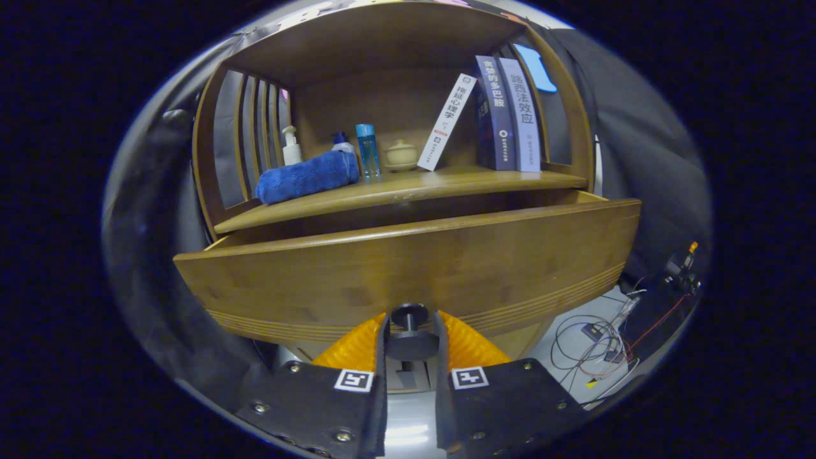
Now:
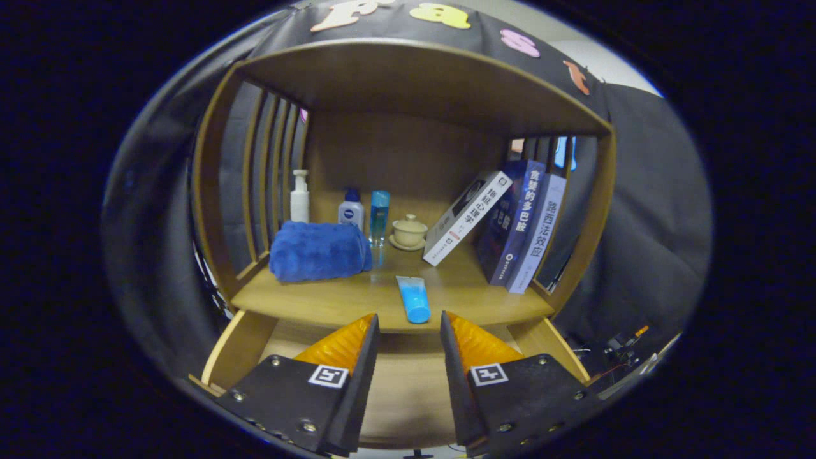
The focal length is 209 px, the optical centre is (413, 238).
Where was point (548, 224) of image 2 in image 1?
[522, 92]
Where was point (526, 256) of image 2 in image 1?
[519, 126]
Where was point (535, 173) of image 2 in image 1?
[488, 63]
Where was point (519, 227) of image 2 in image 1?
[497, 103]
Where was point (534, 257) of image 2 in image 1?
[528, 125]
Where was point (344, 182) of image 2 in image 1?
[332, 133]
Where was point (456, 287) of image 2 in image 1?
[459, 174]
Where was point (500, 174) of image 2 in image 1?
[462, 76]
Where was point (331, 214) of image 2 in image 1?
hidden
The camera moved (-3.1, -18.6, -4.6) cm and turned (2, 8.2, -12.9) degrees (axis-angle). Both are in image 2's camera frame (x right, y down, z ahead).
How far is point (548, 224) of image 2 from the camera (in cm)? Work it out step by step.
Same point in image 1: (522, 92)
Lens distortion: too large to triangulate
Depth by eye ≈ 29.2 cm
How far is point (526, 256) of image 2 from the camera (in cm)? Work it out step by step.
Same point in image 1: (519, 126)
Lens distortion: too large to triangulate
Depth by eye ≈ 31.6 cm
